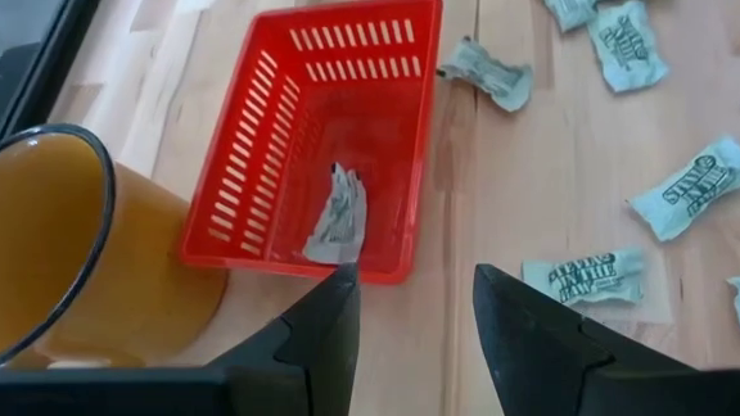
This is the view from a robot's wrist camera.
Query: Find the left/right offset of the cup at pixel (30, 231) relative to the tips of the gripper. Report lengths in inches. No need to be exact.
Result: Left 8 inches
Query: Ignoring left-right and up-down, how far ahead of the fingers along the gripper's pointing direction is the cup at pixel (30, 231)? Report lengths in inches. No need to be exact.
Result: 4 inches
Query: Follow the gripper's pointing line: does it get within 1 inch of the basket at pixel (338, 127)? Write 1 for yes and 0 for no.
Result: 0
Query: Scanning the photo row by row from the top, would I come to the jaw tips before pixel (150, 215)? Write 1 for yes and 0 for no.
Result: 0
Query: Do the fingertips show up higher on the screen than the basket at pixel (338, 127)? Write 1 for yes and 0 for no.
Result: 0
